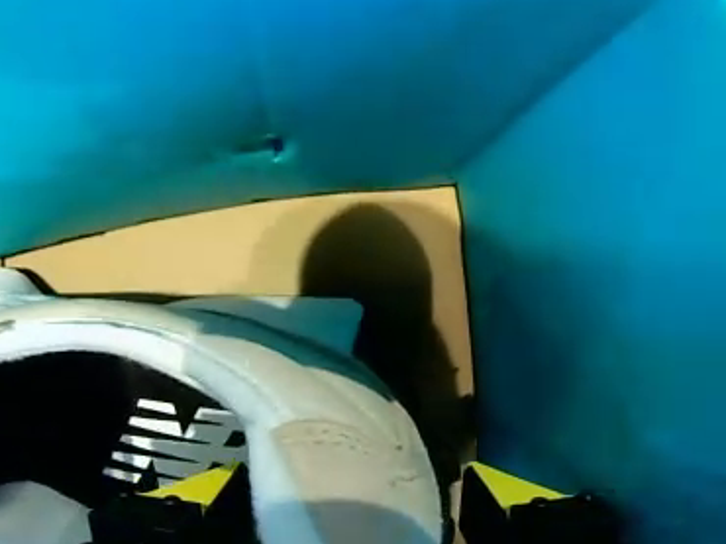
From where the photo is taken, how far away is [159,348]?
0.06 metres

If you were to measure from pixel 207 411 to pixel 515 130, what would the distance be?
0.385 ft

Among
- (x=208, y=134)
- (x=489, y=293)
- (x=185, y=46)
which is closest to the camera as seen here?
(x=185, y=46)

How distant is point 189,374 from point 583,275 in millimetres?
84

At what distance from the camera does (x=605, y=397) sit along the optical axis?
7.8cm

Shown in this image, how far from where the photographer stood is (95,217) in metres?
0.13

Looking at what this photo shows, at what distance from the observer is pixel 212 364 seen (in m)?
0.06

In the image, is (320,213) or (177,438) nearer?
(177,438)

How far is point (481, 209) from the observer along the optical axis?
14.0 centimetres

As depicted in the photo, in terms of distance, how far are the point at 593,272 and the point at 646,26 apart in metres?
0.05

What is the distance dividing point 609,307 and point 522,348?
45mm

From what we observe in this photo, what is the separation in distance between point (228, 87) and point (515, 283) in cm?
9.5

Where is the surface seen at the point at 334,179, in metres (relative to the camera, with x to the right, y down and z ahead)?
(-0.010, -0.033, 0.143)

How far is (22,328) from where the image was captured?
59mm

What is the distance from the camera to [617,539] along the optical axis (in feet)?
0.20

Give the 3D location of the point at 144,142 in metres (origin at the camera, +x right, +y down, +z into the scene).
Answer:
(-0.053, -0.033, 0.088)

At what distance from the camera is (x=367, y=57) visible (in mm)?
72

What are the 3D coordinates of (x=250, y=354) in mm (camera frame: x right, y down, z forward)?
(-19, 14, 68)

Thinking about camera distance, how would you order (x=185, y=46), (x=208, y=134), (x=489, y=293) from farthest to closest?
(x=489, y=293) > (x=208, y=134) > (x=185, y=46)

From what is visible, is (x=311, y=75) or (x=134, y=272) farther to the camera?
(x=134, y=272)

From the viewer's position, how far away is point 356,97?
0.289 feet

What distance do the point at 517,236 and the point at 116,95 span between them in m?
0.11
